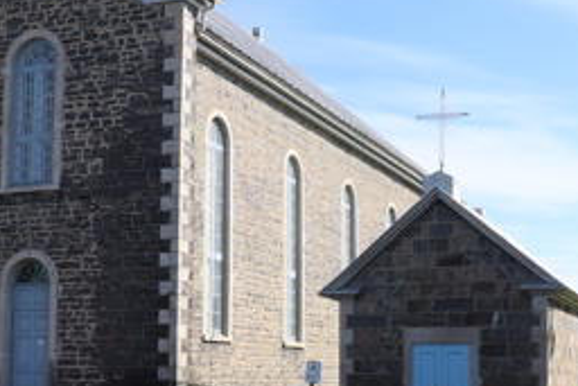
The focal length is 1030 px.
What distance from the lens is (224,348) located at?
20828mm

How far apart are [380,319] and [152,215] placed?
15.3 feet

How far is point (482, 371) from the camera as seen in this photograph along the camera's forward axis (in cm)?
1726

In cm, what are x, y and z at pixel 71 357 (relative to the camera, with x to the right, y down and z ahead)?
(-413, 313, 1949)

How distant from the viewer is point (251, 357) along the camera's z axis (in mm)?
22112

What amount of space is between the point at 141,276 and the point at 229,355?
2.99 metres

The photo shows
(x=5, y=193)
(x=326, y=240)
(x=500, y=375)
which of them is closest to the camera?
(x=500, y=375)

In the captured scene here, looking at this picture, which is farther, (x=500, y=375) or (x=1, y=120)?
(x=1, y=120)

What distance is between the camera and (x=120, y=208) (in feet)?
64.0

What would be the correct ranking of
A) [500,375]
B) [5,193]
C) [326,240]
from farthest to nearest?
1. [326,240]
2. [5,193]
3. [500,375]

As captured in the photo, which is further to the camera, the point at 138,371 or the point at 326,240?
the point at 326,240

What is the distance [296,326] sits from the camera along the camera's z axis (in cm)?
2535

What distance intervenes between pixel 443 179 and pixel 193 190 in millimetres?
4752

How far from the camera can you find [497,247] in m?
17.6

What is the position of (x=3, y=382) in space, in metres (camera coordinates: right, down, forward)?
(-5.56, 3.69, 19.95)

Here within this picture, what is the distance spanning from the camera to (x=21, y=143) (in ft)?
68.5

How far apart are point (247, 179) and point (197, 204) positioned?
265 cm

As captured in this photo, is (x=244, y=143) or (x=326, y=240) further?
(x=326, y=240)

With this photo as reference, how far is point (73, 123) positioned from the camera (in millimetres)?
20238

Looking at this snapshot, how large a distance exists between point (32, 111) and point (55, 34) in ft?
5.15

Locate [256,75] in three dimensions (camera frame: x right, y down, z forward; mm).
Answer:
(-704, -2527, 22832)

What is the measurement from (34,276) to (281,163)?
680 centimetres

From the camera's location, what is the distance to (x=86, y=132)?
20.1 metres
